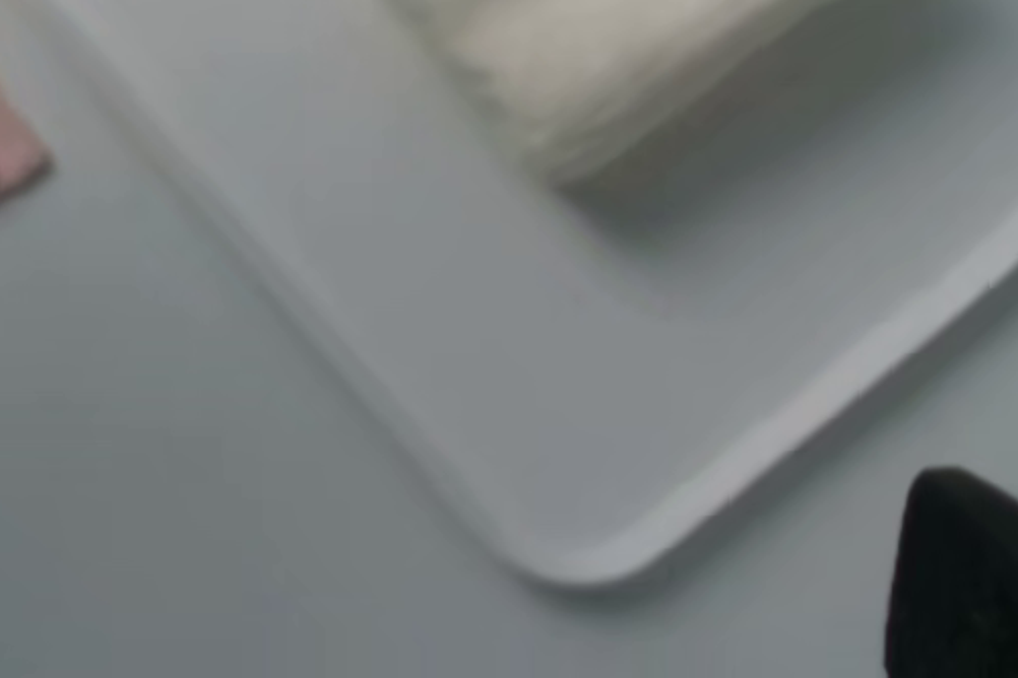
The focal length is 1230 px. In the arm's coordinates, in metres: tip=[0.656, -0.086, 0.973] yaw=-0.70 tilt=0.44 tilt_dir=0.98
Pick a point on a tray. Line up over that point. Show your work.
Tray: at (596, 368)
Spot straight below the gripper: (397, 329)
Offset right in the picture: about 0.060 m
Offset up in the picture: about -0.012 m
Picture right, in the arm's axes = (cos(yaw), sin(yaw)) = (cos(-0.70), sin(-0.70)) = (0.765, -0.644)
Picture up, in the arm's axes = (-sin(yaw), cos(yaw)) = (0.644, 0.765)
Move = offset right * picture right + offset up * picture up = 0.060 * (0.765, -0.644) + (-0.012) * (0.644, 0.765) = (0.038, -0.048) m
New position = tip + move = (0.656, -0.086) + (0.038, -0.048) = (0.694, -0.134) m
Length of the move = sqrt(0.038^2 + (-0.048)^2) = 0.061 m
Lined up before moving (within 0.02 m)? 0.061 >= 0.02, so no
